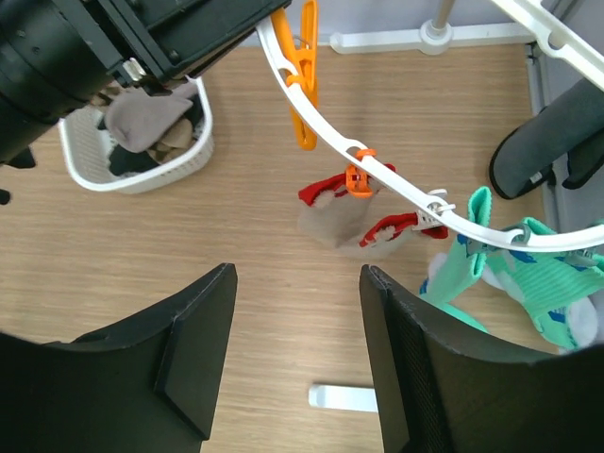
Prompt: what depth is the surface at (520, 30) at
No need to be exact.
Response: 64 centimeters

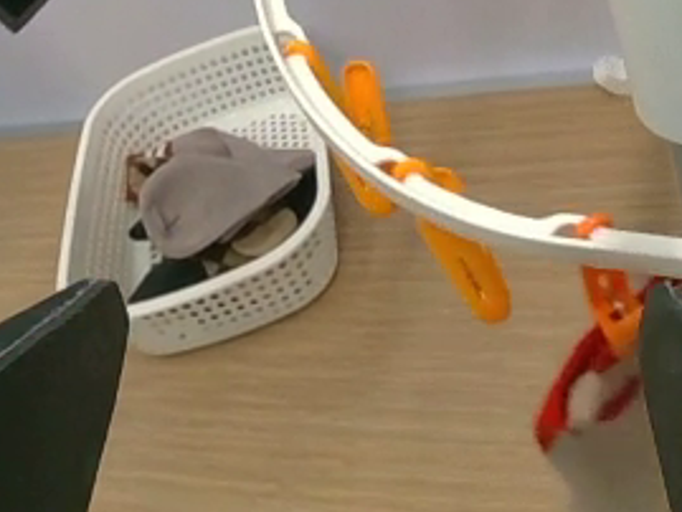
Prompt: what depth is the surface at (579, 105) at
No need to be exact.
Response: 87 centimeters

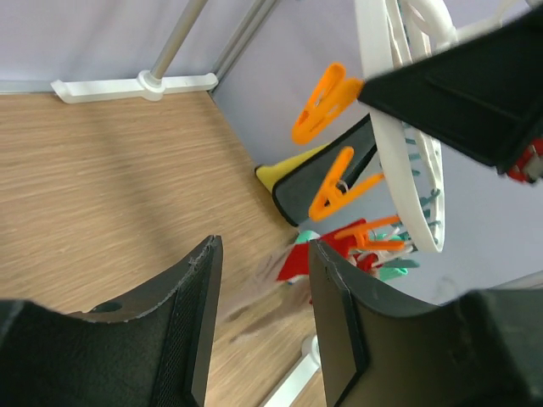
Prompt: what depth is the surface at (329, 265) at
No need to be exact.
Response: 11 centimeters

